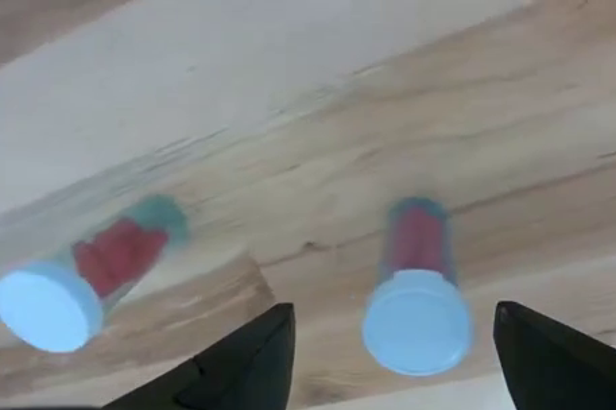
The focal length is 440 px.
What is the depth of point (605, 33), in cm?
12.1
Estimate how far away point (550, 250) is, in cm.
15.3
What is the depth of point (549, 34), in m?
0.12
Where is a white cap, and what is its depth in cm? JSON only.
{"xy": [46, 298], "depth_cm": 11.2}
